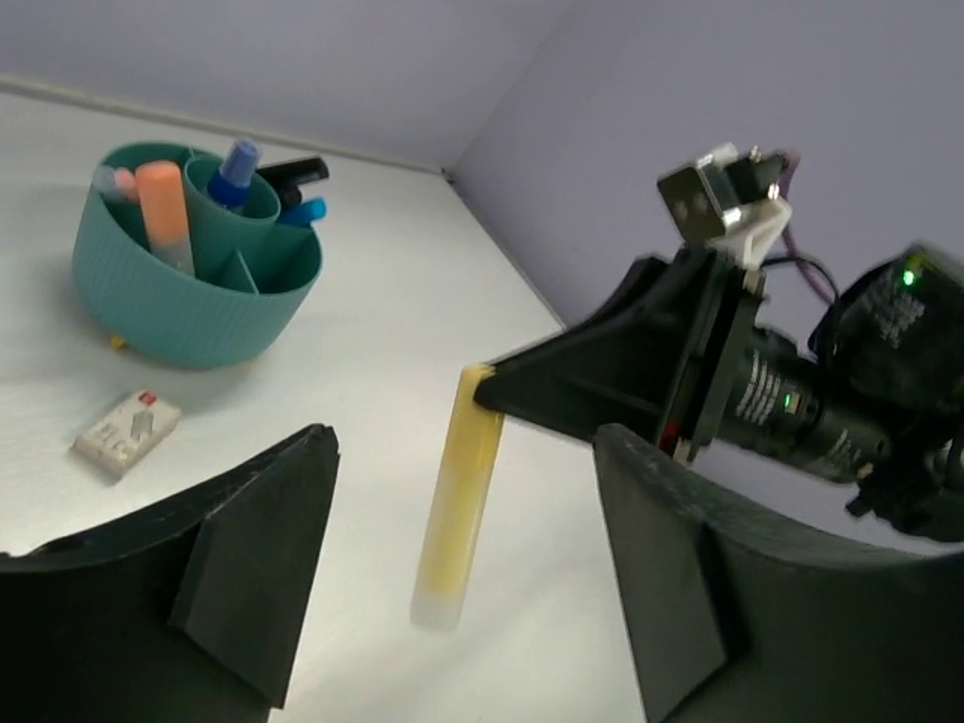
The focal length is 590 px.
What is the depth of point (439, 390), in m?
0.576
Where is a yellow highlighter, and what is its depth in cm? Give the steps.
Pixel: (467, 466)
Opposite edges: (435, 492), (484, 503)
Apparent span = sqrt((484 - 435)**2 + (503 - 492)**2) = 50 px
Physical span ~ 2.2 cm
Distance from the camera = focal length * physical span / apparent span = 590 * 2.2 / 50 = 26.0 cm
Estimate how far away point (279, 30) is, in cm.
61.3
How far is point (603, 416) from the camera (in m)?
0.255
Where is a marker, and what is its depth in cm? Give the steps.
Pixel: (158, 179)
Opposite edges: (155, 161), (172, 265)
Apparent span = sqrt((172 - 155)**2 + (265 - 161)**2) = 105 px
Physical span ~ 6.1 cm
Distance from the camera = focal length * physical span / apparent span = 590 * 6.1 / 105 = 34.3 cm
